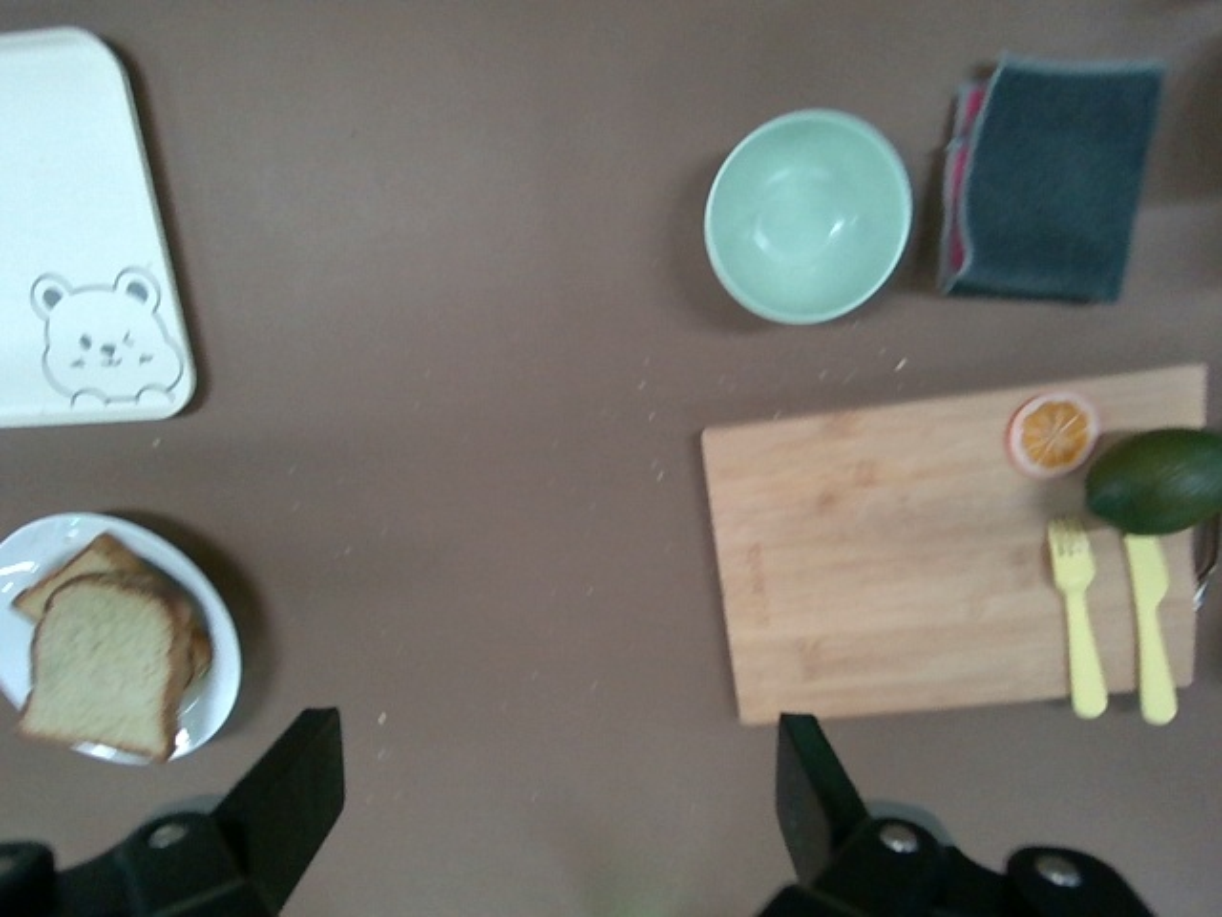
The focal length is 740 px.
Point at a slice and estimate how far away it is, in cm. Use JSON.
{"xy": [111, 639], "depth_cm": 56.4}
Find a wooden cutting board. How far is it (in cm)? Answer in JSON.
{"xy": [881, 530], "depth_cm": 52.6}
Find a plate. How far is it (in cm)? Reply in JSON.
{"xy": [41, 545], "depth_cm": 58.8}
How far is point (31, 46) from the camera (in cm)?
51.0
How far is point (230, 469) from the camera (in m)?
0.584
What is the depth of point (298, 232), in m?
0.528
